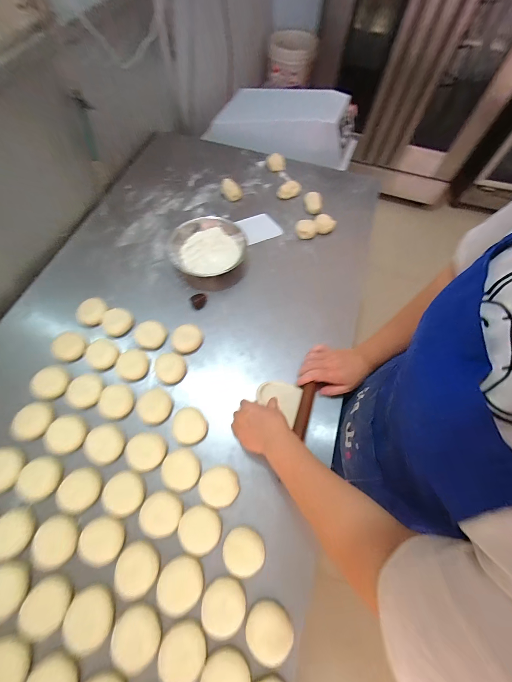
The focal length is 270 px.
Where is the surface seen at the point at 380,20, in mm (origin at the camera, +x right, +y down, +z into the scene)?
(657, -1691, 1435)

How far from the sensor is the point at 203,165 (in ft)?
2.805

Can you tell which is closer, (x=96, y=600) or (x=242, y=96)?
(x=96, y=600)

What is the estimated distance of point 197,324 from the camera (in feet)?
2.037

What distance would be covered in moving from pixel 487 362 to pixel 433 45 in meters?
1.912

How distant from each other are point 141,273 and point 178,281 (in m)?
0.106

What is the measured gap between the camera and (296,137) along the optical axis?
0.952 m

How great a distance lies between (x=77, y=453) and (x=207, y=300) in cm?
40.1

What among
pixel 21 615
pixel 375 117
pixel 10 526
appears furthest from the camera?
pixel 375 117

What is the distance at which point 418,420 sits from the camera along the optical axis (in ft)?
0.853

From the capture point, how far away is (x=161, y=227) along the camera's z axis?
770mm

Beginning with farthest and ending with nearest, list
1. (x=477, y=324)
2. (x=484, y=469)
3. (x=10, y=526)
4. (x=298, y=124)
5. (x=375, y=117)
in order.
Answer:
1. (x=375, y=117)
2. (x=298, y=124)
3. (x=10, y=526)
4. (x=477, y=324)
5. (x=484, y=469)

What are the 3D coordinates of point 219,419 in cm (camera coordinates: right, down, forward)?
(-7.4, 16.1, 55.6)

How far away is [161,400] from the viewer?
54.7 centimetres

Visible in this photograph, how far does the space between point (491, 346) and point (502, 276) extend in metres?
0.062

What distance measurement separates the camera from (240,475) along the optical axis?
50.5cm

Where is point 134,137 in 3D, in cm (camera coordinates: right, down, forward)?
(-41.4, -69.3, 92.7)

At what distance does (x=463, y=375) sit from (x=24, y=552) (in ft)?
2.158

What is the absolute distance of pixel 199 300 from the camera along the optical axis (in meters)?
0.642

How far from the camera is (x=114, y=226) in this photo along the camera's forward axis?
769mm

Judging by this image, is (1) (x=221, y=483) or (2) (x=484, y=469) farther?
(1) (x=221, y=483)

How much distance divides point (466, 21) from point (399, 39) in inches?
10.73

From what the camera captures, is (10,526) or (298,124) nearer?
(10,526)
